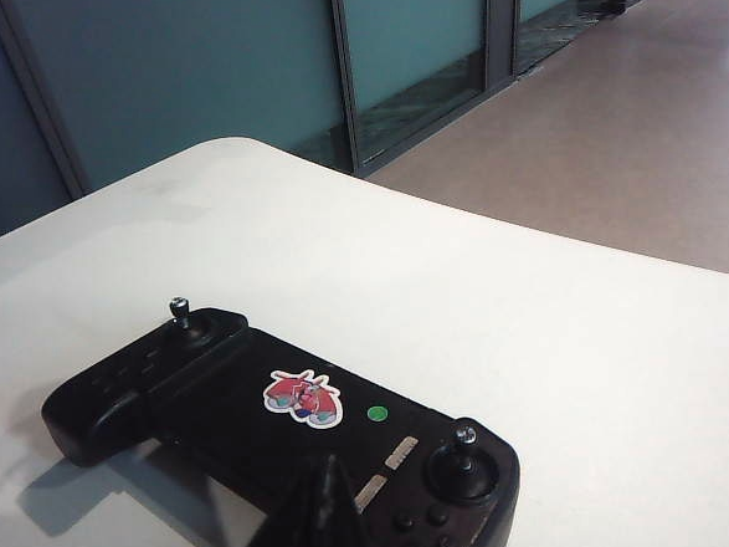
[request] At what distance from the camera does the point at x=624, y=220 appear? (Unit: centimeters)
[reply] It's about 176.5 centimeters away.
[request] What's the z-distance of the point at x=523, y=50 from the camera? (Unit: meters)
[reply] Estimated at 2.886 meters.
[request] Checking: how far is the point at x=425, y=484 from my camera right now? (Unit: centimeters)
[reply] I'd say 22.3 centimeters.
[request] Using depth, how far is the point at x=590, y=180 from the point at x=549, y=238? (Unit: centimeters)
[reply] Estimated: 172.1 centimeters.
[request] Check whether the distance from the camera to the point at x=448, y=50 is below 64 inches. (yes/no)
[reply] no
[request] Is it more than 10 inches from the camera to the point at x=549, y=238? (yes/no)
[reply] yes
